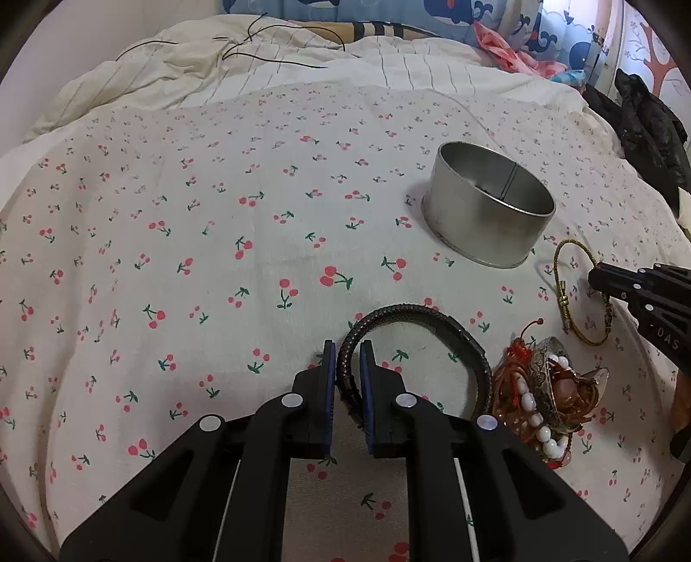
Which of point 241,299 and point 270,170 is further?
point 270,170

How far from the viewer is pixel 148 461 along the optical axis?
87mm

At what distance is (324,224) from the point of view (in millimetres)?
174

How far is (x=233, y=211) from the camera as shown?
0.178 m

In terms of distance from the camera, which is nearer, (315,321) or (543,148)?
(315,321)

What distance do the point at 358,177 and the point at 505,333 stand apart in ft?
0.534

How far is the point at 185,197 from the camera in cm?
18.3

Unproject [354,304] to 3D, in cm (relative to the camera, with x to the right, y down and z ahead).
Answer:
(0.6, 1.3, 14.7)

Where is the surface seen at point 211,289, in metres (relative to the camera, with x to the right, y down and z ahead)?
(-0.082, 0.005, 0.151)

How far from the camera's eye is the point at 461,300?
14.8 cm

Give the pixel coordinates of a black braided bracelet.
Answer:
(414,311)

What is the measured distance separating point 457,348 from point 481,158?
0.543 ft

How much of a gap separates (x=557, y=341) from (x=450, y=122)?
31.4 cm

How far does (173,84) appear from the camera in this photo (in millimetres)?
381

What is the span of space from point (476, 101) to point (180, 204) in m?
0.483

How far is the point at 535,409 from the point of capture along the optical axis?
0.094 m

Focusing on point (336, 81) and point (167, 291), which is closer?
point (167, 291)

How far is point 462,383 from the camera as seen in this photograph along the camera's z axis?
12.3 centimetres
